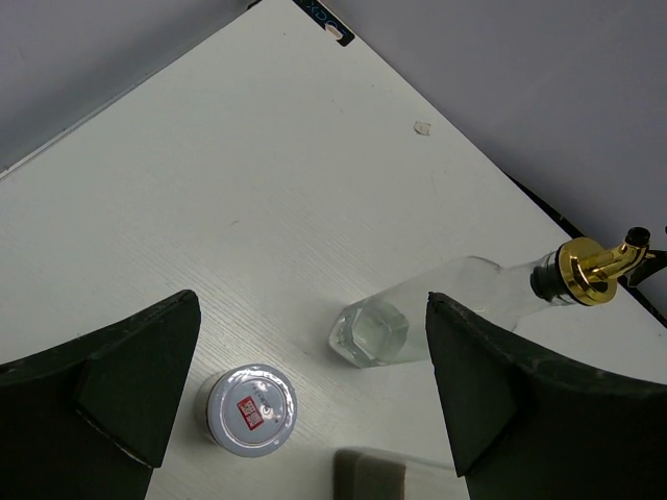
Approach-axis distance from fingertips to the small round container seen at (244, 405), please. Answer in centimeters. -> 1.3cm
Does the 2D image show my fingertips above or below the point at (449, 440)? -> above
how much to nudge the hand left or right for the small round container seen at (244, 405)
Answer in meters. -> left 0.050m
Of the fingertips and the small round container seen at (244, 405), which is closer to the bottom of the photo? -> the small round container seen at (244, 405)
